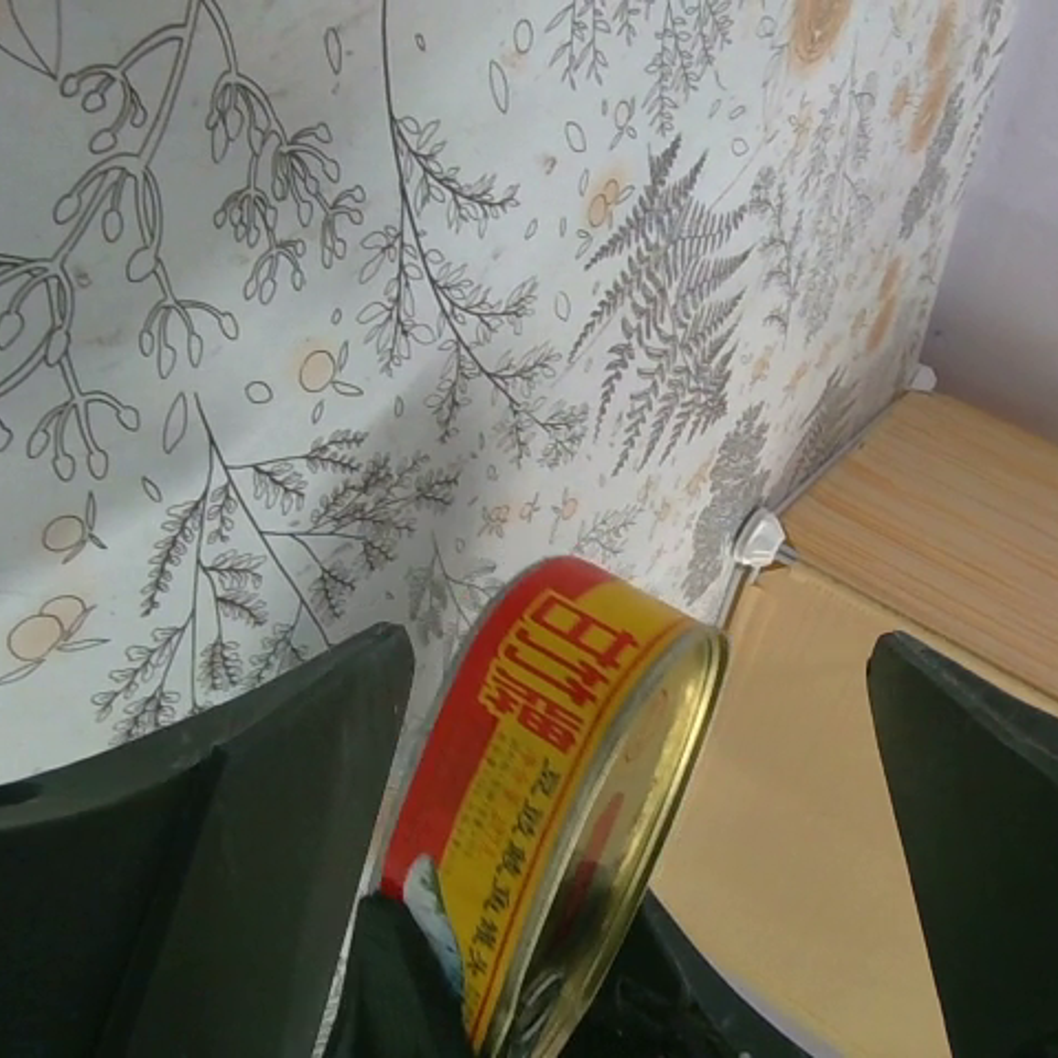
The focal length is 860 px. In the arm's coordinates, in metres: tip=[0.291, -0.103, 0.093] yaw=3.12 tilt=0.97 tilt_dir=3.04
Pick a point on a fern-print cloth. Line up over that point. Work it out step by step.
Fern-print cloth: at (353, 309)
Spot straight below the gripper: (299, 442)
Error right in the picture ≈ 0.023 m
Error up in the picture ≈ 0.019 m
Picture right, in the arm's axes = (cos(yaw), sin(yaw)) = (cos(3.12), sin(3.12)) = (-1.000, 0.022)
Picture up, in the arm's axes = (-sin(yaw), cos(yaw)) = (-0.022, -1.000)
Move = error right × picture right + error up × picture up = 0.023 × (-1.000, 0.022) + 0.019 × (-0.022, -1.000) = (-0.023, -0.018) m
Goal = tip + move = (0.291, -0.103) + (-0.023, -0.018) = (0.268, -0.121) m
Distance to move = √((-0.023)² + (-0.018)²) = 0.029 m
Lined up already (within 0.02 m)? 0.029 ≥ 0.02, so no
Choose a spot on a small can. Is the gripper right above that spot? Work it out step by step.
Small can: at (580, 693)
Spot straight below the gripper: (299, 442)
Error right in the picture ≈ -0.002 m
Error up in the picture ≈ -0.028 m
Picture right, in the arm's axes = (cos(yaw), sin(yaw)) = (cos(3.12), sin(3.12)) = (-1.000, 0.022)
Picture up, in the arm's axes = (-sin(yaw), cos(yaw)) = (-0.022, -1.000)
Move = error right × picture right + error up × picture up = -0.002 × (-1.000, 0.022) + (-0.028) × (-0.022, -1.000) = (0.003, 0.028) m
Goal = tip + move = (0.291, -0.103) + (0.003, 0.028) = (0.294, -0.075) m
Distance to move = √(0.003² + 0.028²) = 0.028 m
Lined up (within 0.02 m)? 0.028 ≥ 0.02, so no
